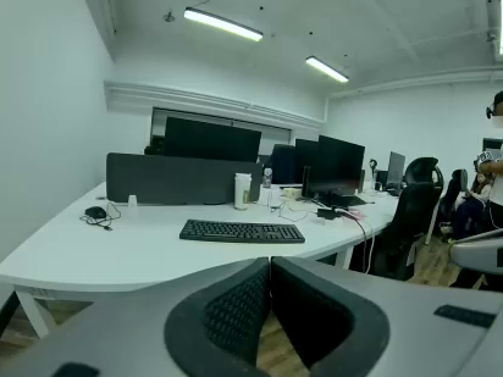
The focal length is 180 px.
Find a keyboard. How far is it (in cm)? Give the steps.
Pixel: (241, 231)
Opposite edges: (182, 229), (302, 235)
Apparent size = sqrt((302 - 182)^2 + (235 - 229)^2) = 120 px
Real size: about 44.9 cm
Depth = focal length * real size / apparent size = 180 * 44.9 / 120 = 67.3 cm
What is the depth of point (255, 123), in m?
4.501
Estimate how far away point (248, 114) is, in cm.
415.0
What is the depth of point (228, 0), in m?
2.365
